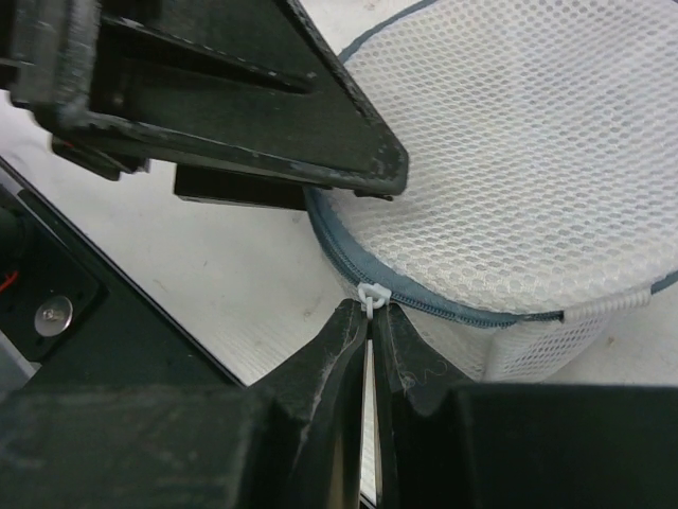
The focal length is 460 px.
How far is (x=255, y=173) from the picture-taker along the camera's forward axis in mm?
121

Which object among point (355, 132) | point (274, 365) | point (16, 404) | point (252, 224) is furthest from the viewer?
point (252, 224)

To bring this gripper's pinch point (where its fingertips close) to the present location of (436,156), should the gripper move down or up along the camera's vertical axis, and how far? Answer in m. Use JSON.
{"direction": "up", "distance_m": 0.052}

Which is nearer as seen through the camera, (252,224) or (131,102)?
(131,102)

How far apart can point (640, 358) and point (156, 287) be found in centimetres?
31.7

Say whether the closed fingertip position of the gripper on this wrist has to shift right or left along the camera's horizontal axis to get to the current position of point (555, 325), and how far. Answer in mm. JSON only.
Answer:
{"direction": "right", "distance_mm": 56}

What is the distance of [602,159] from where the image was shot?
14.3cm

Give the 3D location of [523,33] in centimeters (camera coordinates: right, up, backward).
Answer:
(6.8, 8.2, -16.4)

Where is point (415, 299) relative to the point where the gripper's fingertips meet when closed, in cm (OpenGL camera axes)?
(1.3, 0.5, 1.4)

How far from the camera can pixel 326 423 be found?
66mm

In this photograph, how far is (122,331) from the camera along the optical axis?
0.334 metres

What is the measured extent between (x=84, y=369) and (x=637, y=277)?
1.116ft

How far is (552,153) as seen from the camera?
14.8 cm

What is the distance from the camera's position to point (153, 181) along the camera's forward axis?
0.372 m

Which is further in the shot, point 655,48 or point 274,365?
point 274,365

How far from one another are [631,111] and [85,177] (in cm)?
39.3

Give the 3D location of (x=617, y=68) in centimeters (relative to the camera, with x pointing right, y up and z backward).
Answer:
(9.5, 6.4, -14.9)

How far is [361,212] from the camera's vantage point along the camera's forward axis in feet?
0.498

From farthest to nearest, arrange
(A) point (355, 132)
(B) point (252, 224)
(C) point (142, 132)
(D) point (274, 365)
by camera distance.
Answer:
(B) point (252, 224) > (D) point (274, 365) > (A) point (355, 132) > (C) point (142, 132)

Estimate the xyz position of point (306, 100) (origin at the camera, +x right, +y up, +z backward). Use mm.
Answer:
(-8, 41, -123)

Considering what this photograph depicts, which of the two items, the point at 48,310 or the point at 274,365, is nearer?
the point at 274,365

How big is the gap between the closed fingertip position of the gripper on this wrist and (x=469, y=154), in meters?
0.064

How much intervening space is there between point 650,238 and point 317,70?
108 millimetres

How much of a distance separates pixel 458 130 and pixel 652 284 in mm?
80

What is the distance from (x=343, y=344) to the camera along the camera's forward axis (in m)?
0.103

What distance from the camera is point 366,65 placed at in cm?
18.2
